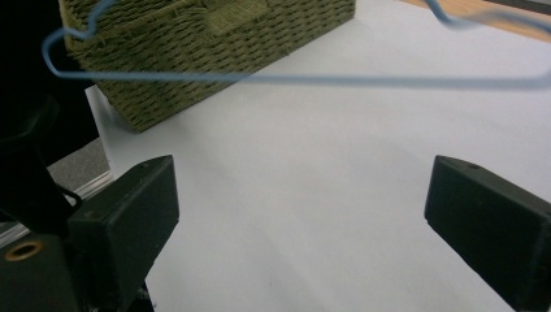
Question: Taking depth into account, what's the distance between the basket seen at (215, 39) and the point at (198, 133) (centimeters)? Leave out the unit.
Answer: 11.9

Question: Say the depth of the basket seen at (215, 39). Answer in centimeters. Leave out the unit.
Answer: 35.1

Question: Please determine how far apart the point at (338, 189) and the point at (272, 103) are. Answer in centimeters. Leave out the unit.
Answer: 14.8

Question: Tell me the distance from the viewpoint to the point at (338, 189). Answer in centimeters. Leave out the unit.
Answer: 26.4

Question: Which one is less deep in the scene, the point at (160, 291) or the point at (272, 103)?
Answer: point at (160, 291)

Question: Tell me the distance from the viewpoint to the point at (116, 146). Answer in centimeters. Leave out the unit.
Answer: 36.2

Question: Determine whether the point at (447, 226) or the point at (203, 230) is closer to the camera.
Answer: point at (447, 226)

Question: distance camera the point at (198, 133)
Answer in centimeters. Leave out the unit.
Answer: 34.8

